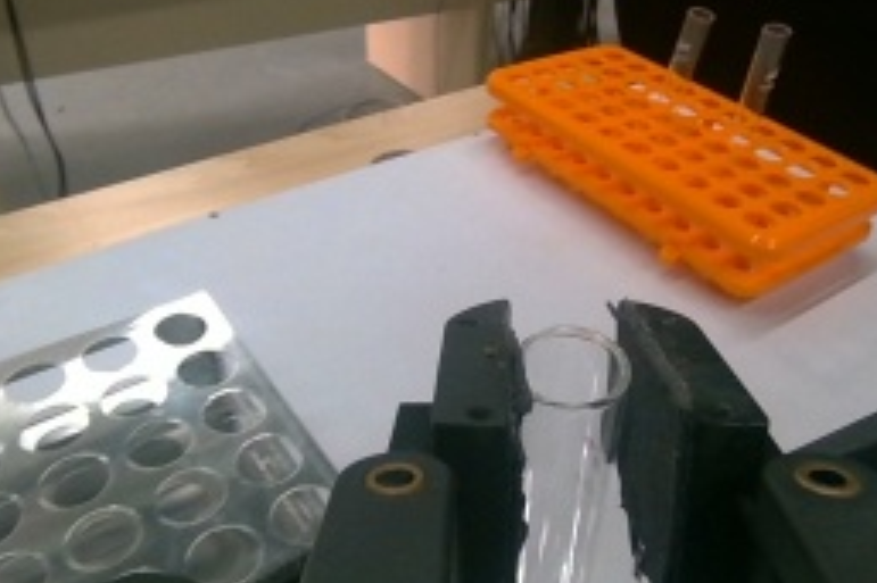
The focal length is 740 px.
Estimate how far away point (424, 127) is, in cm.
58.4
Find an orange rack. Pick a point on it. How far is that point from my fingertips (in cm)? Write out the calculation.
Where the fingertips would meet: pixel (553, 368), depth ≈ 11.2 cm
Orange rack: pixel (742, 196), depth ≈ 40.1 cm
Ahead = object depth − fingertip depth = 40.1 − 11.2 = 28.9 cm
Right of the fingertips ≈ 12.8 cm
Down from the fingertips ≈ -8.8 cm
Straight-line distance = √(ahead² + right² + down²) = √(28.9² + 12.8² + (-8.8)²) = 32.8 cm
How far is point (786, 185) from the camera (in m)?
0.420
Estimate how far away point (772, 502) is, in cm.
7.2
